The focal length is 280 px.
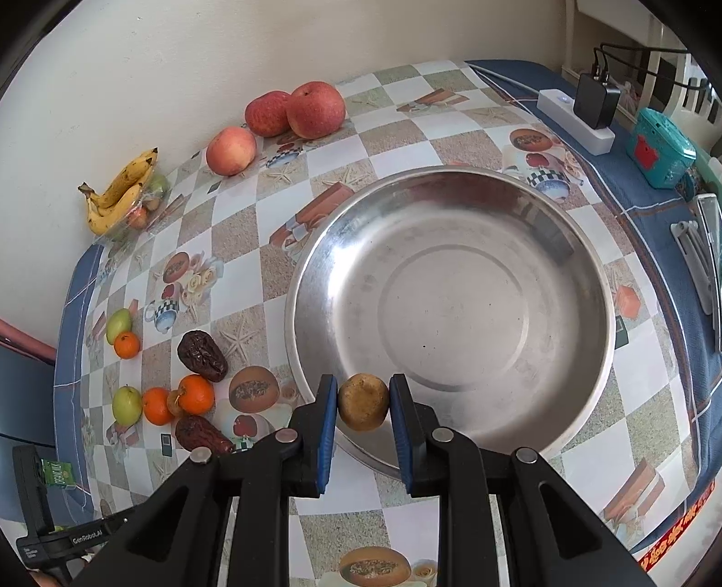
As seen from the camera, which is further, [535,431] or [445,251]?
[445,251]

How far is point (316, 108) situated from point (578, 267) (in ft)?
1.001

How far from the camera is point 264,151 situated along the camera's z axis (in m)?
0.344

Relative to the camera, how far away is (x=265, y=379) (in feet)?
0.682

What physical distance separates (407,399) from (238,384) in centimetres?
17.5

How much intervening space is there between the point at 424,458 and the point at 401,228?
7.50 inches

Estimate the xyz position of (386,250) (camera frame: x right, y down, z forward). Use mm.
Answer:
(20, -35, 224)

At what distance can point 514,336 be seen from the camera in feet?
0.572

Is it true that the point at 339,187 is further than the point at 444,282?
Yes

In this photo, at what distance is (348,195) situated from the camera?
9.96 inches

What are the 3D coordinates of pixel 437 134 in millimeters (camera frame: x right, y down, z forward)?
(80, -168, 255)

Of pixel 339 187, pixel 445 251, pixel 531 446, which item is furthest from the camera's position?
pixel 339 187

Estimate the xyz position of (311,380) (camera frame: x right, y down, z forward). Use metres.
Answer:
(-0.031, 0.055, 0.170)

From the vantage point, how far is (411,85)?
32.3 centimetres

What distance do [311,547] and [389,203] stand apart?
279mm

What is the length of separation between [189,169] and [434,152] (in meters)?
0.418

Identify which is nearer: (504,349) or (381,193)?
(504,349)

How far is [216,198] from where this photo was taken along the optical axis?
316 millimetres

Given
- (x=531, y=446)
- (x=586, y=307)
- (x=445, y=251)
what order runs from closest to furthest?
1. (x=531, y=446)
2. (x=586, y=307)
3. (x=445, y=251)

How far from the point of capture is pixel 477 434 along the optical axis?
15.4cm

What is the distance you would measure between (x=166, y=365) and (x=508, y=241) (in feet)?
1.152

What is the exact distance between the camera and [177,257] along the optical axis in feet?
0.975

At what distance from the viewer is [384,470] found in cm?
13.3
